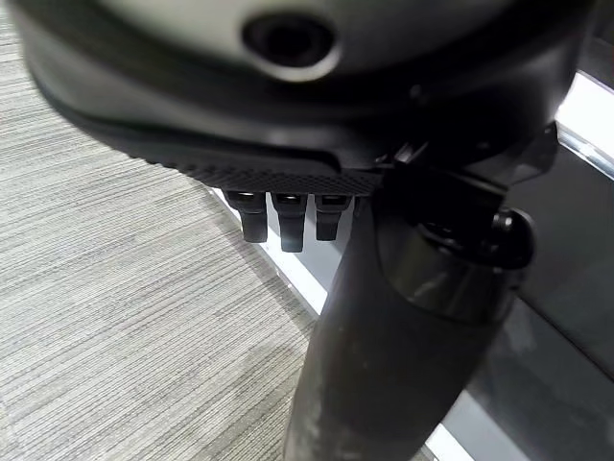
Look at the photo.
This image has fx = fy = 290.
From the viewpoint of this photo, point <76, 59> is 1.7 inches away.
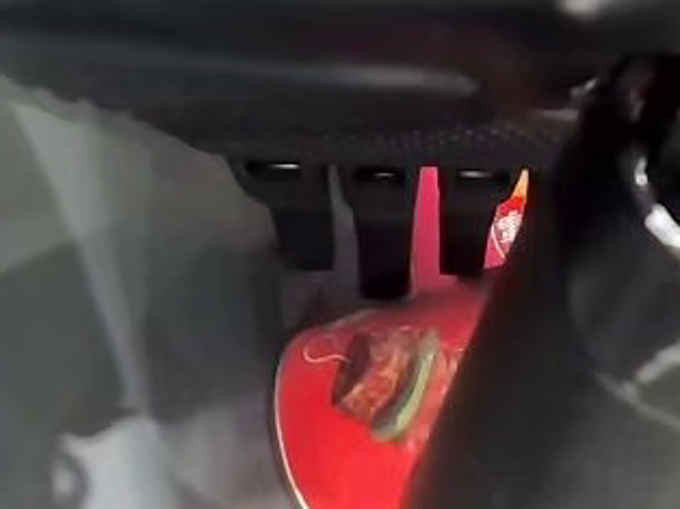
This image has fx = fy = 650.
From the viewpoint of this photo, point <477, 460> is 2.7 inches away.
